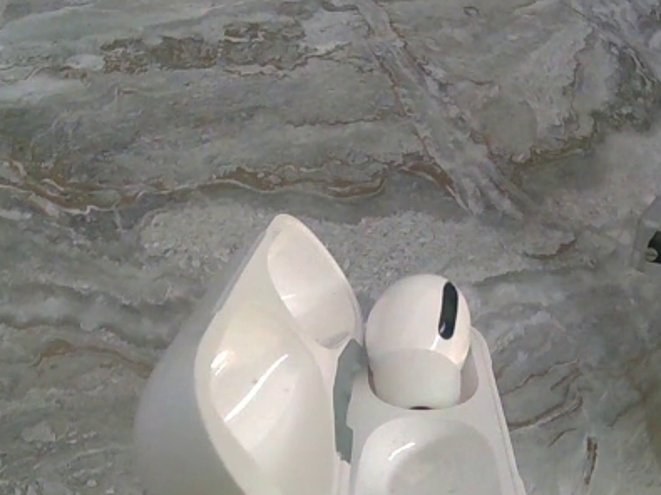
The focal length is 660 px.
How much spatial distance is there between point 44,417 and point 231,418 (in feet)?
0.67

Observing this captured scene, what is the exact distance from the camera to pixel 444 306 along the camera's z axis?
0.272ft

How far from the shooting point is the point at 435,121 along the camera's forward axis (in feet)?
1.29

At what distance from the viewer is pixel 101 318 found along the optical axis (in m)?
0.27

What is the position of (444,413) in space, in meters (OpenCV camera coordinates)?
(0.013, 0.019, 0.074)

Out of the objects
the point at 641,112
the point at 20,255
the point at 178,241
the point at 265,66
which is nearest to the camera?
the point at 20,255

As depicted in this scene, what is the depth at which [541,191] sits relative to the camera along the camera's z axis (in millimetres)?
378

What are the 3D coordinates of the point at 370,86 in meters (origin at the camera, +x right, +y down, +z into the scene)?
(0.025, -0.095, 0.398)

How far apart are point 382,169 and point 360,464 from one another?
296 millimetres

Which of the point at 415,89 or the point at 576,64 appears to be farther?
the point at 576,64

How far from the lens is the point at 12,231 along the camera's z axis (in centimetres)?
28.4

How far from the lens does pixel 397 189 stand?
35.1 cm

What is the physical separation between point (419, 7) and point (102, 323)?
1.037 feet

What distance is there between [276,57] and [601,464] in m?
0.28

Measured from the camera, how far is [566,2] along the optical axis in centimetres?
52.4

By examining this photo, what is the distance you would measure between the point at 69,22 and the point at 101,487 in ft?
0.82

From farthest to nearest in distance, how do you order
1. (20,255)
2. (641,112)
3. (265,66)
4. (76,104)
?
(641,112) → (265,66) → (76,104) → (20,255)

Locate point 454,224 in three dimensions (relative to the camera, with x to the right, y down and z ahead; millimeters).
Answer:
(66, -12, 345)

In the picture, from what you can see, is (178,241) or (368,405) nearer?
(368,405)

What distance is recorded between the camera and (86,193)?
30.5cm

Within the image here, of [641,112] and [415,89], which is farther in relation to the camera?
[641,112]

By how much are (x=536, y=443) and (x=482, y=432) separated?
0.743 feet

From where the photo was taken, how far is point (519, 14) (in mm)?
494
